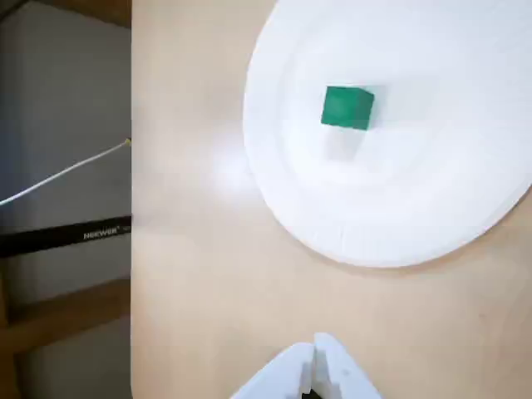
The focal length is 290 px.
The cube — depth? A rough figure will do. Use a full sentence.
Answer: The cube is at a depth of 17 cm.
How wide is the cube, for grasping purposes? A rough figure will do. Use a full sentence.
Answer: The real width of the cube is roughly 3 cm.
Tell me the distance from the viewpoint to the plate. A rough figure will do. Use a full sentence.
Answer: The plate is at a depth of 16 cm.
